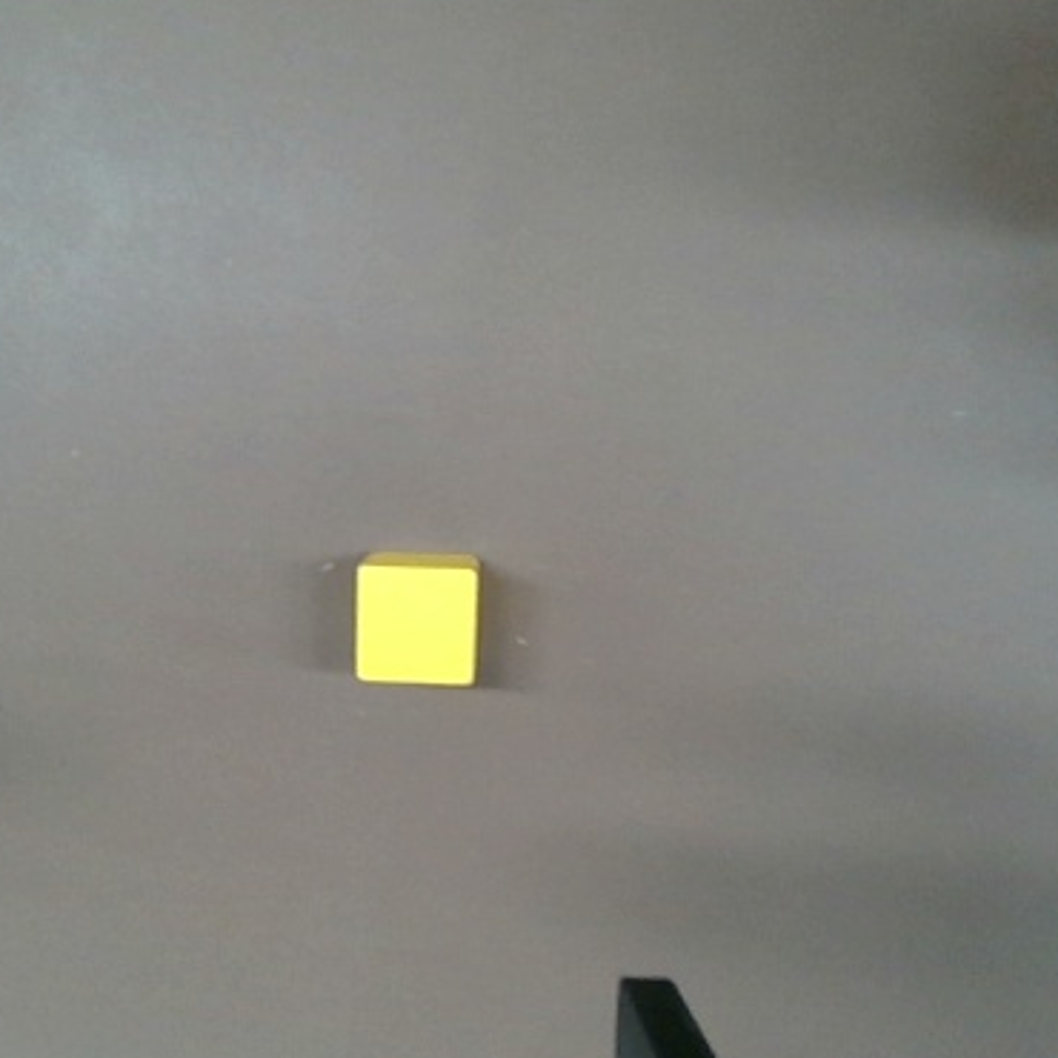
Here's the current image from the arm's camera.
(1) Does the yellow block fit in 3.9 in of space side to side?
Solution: Yes
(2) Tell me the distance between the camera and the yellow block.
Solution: ~19.1 in
